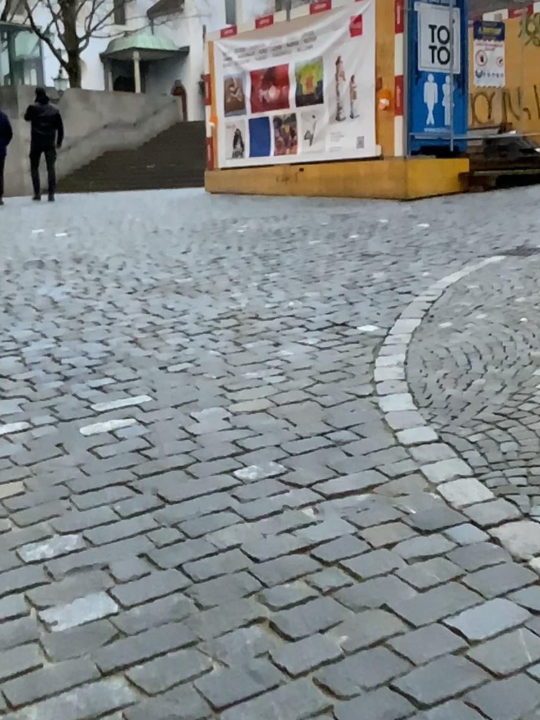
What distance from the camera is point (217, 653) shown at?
7.98ft

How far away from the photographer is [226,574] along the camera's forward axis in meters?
2.83

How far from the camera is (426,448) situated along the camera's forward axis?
3742 mm

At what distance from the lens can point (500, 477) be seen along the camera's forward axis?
11.2 feet

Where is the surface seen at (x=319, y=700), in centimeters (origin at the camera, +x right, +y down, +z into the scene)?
(11, 75, 223)

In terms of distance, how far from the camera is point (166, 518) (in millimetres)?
3210

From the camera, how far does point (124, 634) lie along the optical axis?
2.54 m

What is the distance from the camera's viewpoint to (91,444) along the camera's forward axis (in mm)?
3905

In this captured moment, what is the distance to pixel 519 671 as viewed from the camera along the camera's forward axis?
2.32 meters

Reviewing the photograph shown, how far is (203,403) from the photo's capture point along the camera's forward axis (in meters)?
4.39

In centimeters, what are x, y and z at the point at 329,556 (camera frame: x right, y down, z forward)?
(17, 57, 293)

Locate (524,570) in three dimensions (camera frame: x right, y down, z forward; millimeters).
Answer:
(711, 586, 2784)
